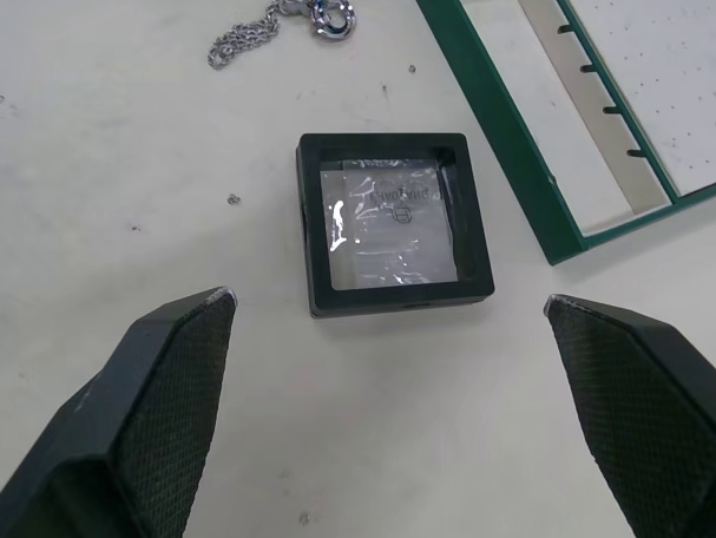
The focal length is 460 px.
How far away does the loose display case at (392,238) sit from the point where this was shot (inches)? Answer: 7.0
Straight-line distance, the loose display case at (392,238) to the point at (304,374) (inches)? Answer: 2.4
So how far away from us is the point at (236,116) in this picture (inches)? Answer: 7.3
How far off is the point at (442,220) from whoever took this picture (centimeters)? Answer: 18.4
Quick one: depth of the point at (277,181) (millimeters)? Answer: 181
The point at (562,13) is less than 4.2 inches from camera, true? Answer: No.
